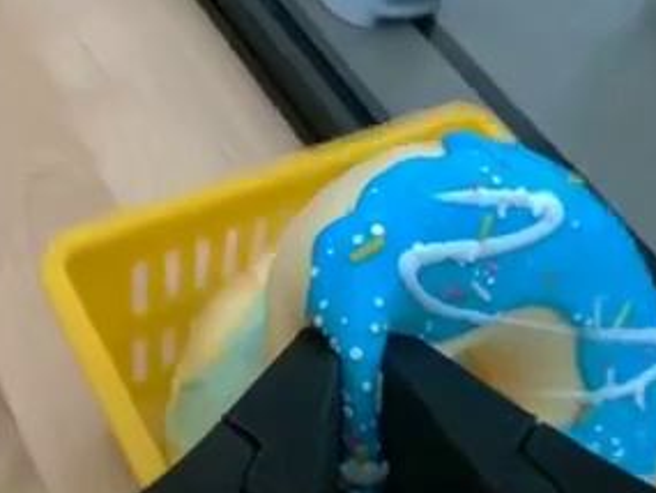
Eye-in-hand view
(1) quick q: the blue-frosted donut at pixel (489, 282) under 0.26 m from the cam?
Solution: Yes
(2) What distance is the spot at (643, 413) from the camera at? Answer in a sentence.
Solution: That's 0.120 m.
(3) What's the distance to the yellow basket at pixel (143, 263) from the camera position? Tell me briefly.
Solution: 0.139 m.
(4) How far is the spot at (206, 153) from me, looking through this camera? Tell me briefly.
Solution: Depth: 0.223 m.
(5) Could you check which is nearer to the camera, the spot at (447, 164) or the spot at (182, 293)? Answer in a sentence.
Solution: The spot at (447, 164) is closer.
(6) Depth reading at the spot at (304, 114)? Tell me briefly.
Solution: Depth: 0.235 m.
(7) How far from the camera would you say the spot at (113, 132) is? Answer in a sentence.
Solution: I'd estimate 0.218 m.
